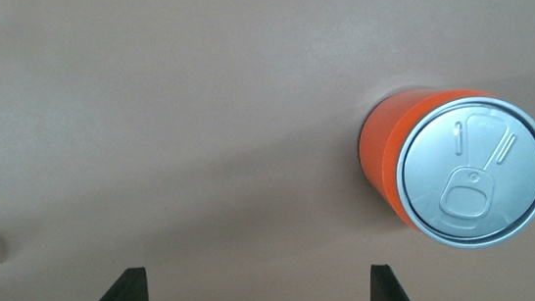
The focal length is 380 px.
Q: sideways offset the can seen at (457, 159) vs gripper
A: 0.20 m right
